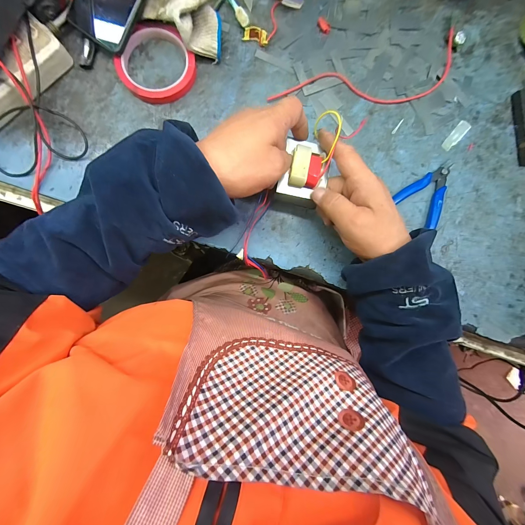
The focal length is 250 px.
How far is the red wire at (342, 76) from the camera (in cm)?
34.3
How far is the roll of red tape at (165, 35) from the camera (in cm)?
32.1
